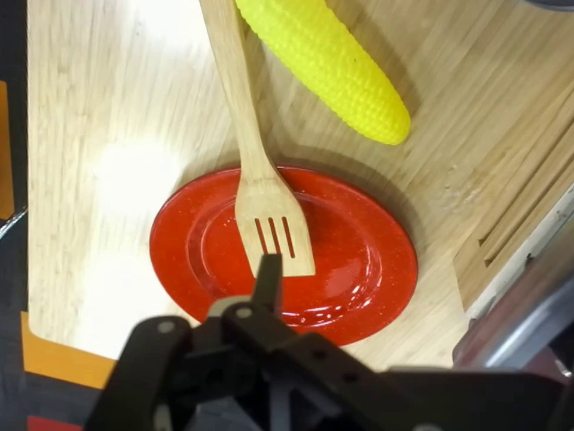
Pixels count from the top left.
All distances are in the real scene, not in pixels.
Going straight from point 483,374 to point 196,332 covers 0.071 meters.
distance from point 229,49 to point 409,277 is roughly 0.253 meters
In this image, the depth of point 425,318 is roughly 0.478 meters.
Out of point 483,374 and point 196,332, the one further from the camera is point 196,332.
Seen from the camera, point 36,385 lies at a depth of 2.401 meters.
